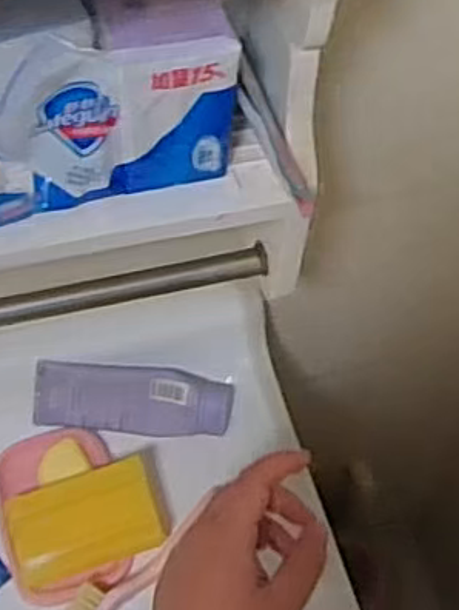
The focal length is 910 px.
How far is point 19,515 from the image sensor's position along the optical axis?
0.70 meters

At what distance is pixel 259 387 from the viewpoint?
77.2cm

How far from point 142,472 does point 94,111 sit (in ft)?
1.18

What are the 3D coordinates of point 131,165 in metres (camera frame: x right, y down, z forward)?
(-0.054, -0.076, 0.490)

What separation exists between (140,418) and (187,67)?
0.41m

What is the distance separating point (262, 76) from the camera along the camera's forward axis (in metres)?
0.51

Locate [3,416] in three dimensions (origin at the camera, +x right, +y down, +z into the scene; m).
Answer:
(-0.190, 0.094, 0.756)

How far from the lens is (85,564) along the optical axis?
0.71 m

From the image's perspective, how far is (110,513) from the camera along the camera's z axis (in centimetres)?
71.6

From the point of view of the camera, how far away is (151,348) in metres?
0.78

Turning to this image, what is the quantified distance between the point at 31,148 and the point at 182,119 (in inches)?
3.28

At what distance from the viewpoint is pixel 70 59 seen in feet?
1.41

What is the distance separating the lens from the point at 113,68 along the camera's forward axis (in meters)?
0.43

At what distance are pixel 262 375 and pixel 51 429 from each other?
0.613 feet

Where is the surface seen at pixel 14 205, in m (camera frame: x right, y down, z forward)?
(-0.115, -0.053, 0.474)

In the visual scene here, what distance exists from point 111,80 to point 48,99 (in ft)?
0.12

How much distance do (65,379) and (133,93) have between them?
374 millimetres

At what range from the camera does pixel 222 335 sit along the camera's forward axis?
79.6cm
